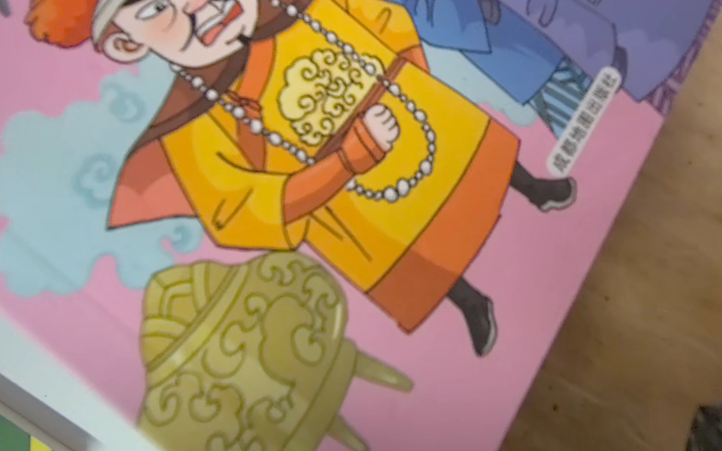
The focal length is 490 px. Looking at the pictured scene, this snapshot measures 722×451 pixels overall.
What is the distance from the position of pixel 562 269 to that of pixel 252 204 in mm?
56

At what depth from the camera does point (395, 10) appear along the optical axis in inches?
3.91

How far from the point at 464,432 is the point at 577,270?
3.2 cm

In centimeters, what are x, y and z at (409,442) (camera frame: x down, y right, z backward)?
(3.2, 0.9, -8.3)

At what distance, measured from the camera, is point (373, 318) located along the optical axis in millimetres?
87

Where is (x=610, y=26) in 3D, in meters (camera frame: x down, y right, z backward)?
(-0.040, 0.054, -0.095)

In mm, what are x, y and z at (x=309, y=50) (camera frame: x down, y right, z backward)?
(-33, -9, -98)

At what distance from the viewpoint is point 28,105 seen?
9.9cm

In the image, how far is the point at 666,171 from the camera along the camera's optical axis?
0.12 metres

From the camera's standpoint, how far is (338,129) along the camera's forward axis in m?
0.09

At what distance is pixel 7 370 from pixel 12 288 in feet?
0.88

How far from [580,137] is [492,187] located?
2.1 centimetres

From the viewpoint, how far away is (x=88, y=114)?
0.10 metres

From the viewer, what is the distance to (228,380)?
0.284 feet

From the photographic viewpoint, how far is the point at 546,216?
0.09 metres

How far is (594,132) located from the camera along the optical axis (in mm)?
90

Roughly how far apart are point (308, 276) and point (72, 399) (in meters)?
0.28
